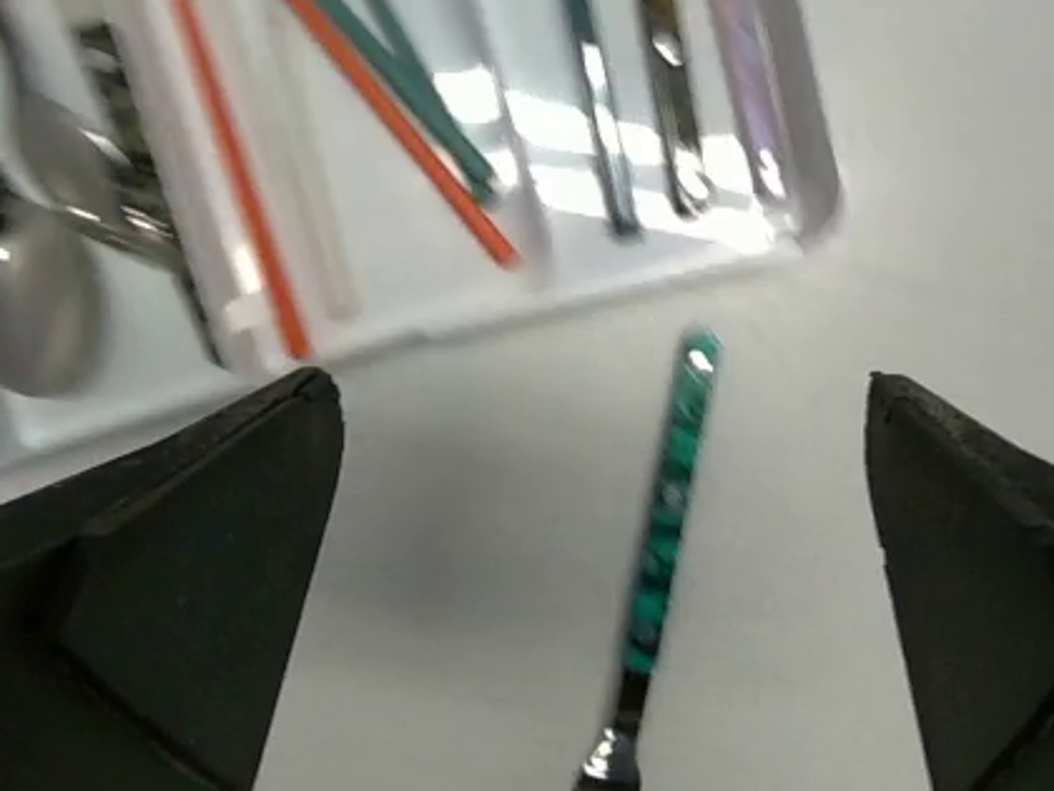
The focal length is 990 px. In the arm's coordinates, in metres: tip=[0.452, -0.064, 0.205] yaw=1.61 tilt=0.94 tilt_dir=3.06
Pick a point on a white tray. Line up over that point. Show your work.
White tray: at (578, 279)
Spot straight below the gripper: (537, 356)
Error right in the picture ~ 0.014 m
Error up in the picture ~ 0.025 m
Picture right, in the arm's axes = (cos(yaw), sin(yaw)) = (cos(1.61), sin(1.61)) = (-0.039, 0.999)
Picture up, in the arm's axes = (-sin(yaw), cos(yaw)) = (-0.999, -0.039)
Move = error right * picture right + error up * picture up = 0.014 * (-0.039, 0.999) + 0.025 * (-0.999, -0.039) = (-0.026, 0.013) m
New position = tip + move = (0.452, -0.064) + (-0.026, 0.013) = (0.426, -0.051) m
Distance to move = sqrt((-0.026)**2 + 0.013**2) = 0.029 m
Already lined up (within 0.02 m)? 0.029 >= 0.02, so no
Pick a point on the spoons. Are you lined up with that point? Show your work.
Spoons: at (26, 297)
Spot straight below the gripper: (537, 356)
Error right in the picture ~ -0.157 m
Error up in the picture ~ 0.019 m
Picture right, in the arm's axes = (cos(yaw), sin(yaw)) = (cos(1.61), sin(1.61)) = (-0.039, 0.999)
Picture up, in the arm's axes = (-sin(yaw), cos(yaw)) = (-0.999, -0.039)
Move = error right * picture right + error up * picture up = -0.157 * (-0.039, 0.999) + 0.019 * (-0.999, -0.039) = (-0.013, -0.158) m
New position = tip + move = (0.452, -0.064) + (-0.013, -0.158) = (0.439, -0.222) m
Distance to move = sqrt((-0.013)**2 + (-0.158)**2) = 0.159 m
Lined up (within 0.02 m)? 0.159 >= 0.02, so no
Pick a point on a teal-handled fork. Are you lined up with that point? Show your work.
Teal-handled fork: at (658, 588)
Spot straight below the gripper: (537, 356)
Error right in the picture ~ 0.042 m
Error up in the picture ~ -0.080 m
Picture right, in the arm's axes = (cos(yaw), sin(yaw)) = (cos(1.61), sin(1.61)) = (-0.039, 0.999)
Picture up, in the arm's axes = (-sin(yaw), cos(yaw)) = (-0.999, -0.039)
Move = error right * picture right + error up * picture up = 0.042 * (-0.039, 0.999) + (-0.080) * (-0.999, -0.039) = (0.078, 0.045) m
New position = tip + move = (0.452, -0.064) + (0.078, 0.045) = (0.530, -0.019) m
Distance to move = sqrt(0.078**2 + 0.045**2) = 0.090 m
Lined up (within 0.02 m)? 0.090 >= 0.02, so no
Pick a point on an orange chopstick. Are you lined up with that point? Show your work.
Orange chopstick: at (342, 53)
Spot straight below the gripper: (537, 356)
Error right in the picture ~ -0.064 m
Error up in the picture ~ 0.099 m
Picture right, in the arm's axes = (cos(yaw), sin(yaw)) = (cos(1.61), sin(1.61)) = (-0.039, 0.999)
Picture up, in the arm's axes = (-sin(yaw), cos(yaw)) = (-0.999, -0.039)
Move = error right * picture right + error up * picture up = -0.064 * (-0.039, 0.999) + 0.099 * (-0.999, -0.039) = (-0.096, -0.068) m
New position = tip + move = (0.452, -0.064) + (-0.096, -0.068) = (0.356, -0.132) m
Distance to move = sqrt((-0.096)**2 + (-0.068)**2) = 0.118 m
Lined up (within 0.02 m)? 0.118 >= 0.02, so no
